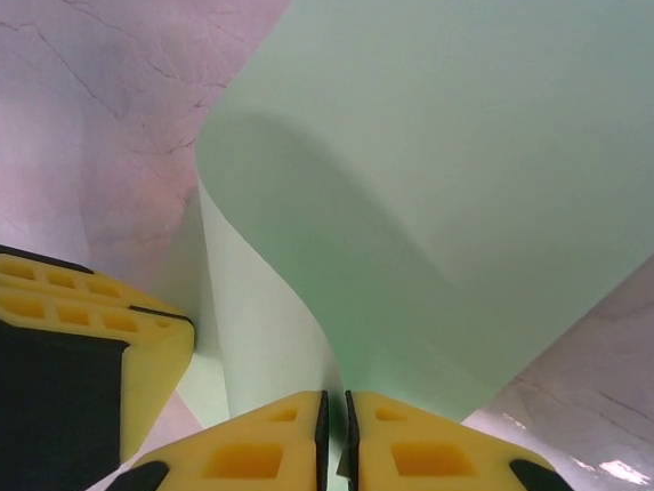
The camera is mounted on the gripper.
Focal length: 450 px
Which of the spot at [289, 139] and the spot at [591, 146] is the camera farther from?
The spot at [289, 139].

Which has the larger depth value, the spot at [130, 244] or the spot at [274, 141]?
The spot at [130, 244].

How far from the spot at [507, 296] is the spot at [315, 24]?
3.1 inches.

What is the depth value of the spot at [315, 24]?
4.3 inches.

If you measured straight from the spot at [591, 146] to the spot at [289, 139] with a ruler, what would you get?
2.8 inches.

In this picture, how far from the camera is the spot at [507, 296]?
3.8 inches.

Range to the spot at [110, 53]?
5.9 inches.

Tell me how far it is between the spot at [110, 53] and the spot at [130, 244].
2.6 inches.

